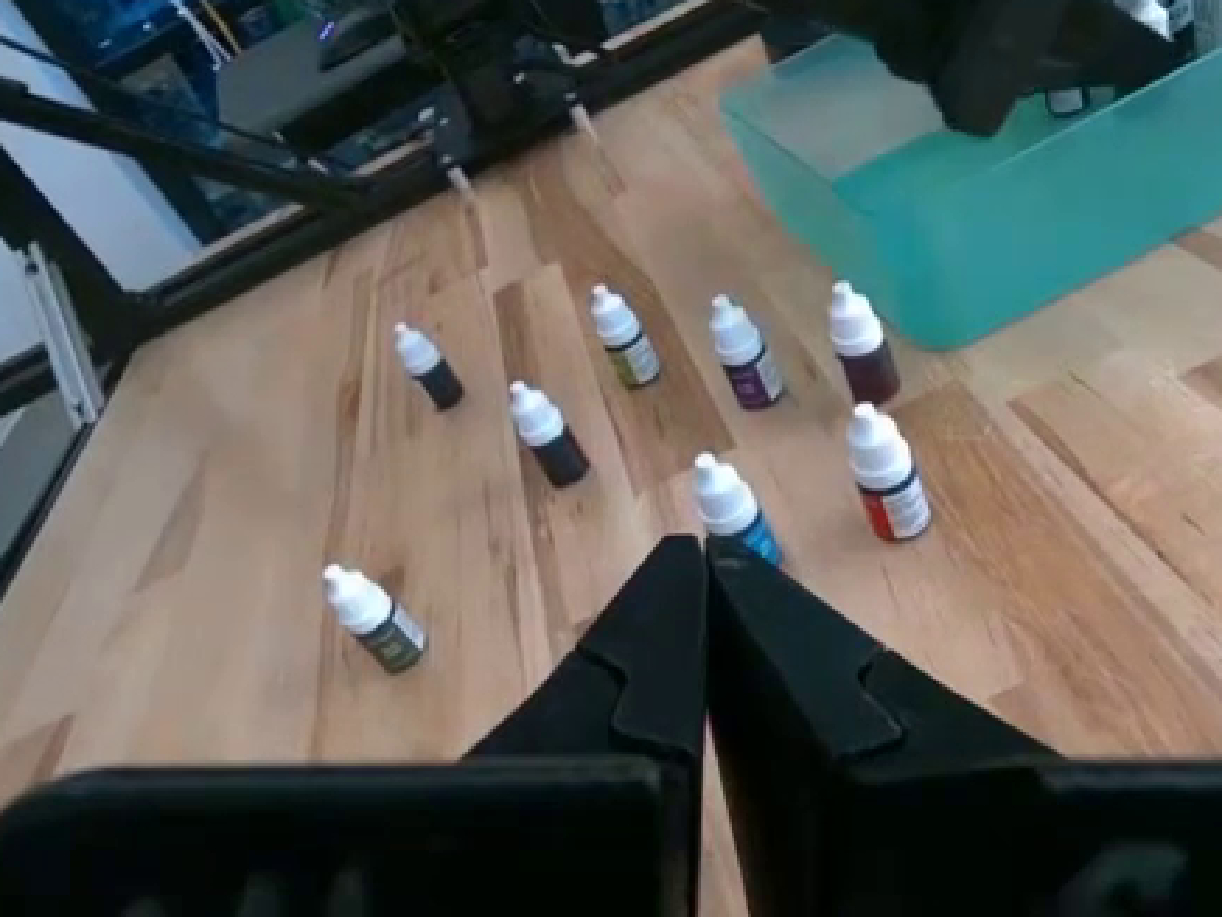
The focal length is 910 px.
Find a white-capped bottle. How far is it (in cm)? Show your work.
Location: (618, 323)
Endpoints: (597, 285), (646, 383)
Size in the image = sqrt((646 - 597)^2 + (383 - 285)^2) = 110 px
Actual size ≈ 4.9 cm
Distance from the camera = focal length * actual size / size in the image = 910 * 4.9 / 110 = 40.5 cm
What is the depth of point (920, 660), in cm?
25.5
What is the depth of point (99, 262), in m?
0.729
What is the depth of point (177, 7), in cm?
330.9
